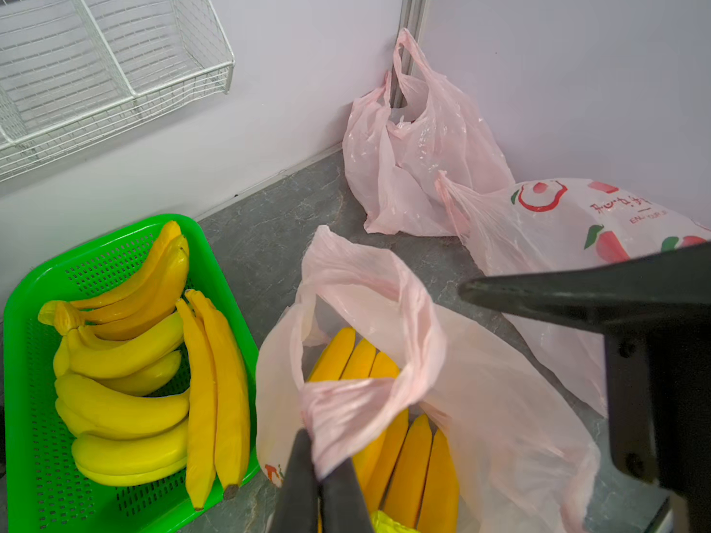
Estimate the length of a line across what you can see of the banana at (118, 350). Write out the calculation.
Physical span ~ 13.3 cm
Opposite edges: (69, 359), (182, 339)
Span in the image = sqrt((182 - 69)**2 + (359 - 339)**2) = 115 px
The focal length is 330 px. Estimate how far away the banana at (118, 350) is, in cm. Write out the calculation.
Distance from the camera = focal length * physical span / span in the image = 330 * 13.3 / 115 = 38.2 cm
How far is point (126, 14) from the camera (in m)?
0.405
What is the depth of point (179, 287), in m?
0.448
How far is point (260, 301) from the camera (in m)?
0.532
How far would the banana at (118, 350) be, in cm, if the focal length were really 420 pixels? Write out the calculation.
Distance from the camera = focal length * physical span / span in the image = 420 * 13.3 / 115 = 48.6 cm
